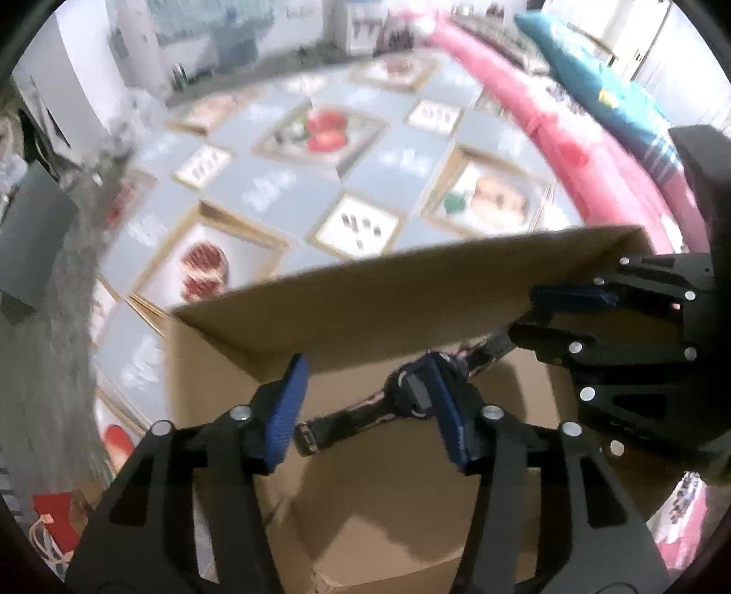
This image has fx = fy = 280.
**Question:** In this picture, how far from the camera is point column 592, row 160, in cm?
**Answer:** about 29.3 centimeters

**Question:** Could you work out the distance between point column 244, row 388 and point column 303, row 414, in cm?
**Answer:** about 5.5 centimeters

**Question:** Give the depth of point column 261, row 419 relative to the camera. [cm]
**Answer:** about 7.4 centimeters

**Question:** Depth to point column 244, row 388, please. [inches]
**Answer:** about 5.9 inches

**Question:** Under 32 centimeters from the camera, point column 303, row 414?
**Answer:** yes

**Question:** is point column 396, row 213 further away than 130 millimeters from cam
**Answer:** yes

